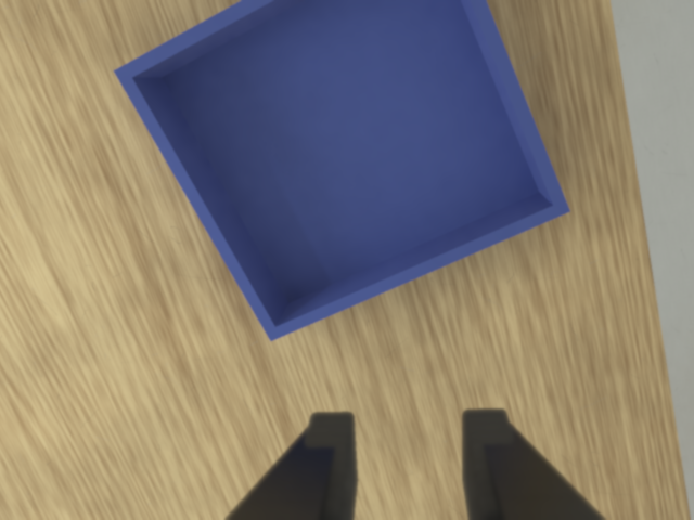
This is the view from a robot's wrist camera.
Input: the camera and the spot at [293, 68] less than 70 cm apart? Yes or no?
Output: yes
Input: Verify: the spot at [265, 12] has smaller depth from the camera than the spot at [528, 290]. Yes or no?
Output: yes
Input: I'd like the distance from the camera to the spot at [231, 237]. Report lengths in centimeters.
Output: 34.7 cm
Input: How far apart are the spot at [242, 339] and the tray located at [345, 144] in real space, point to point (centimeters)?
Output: 14.9 cm
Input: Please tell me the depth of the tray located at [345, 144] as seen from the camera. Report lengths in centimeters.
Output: 35.1 cm
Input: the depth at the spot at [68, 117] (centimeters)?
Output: 36.9 cm
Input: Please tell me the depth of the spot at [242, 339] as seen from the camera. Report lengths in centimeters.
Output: 40.2 cm
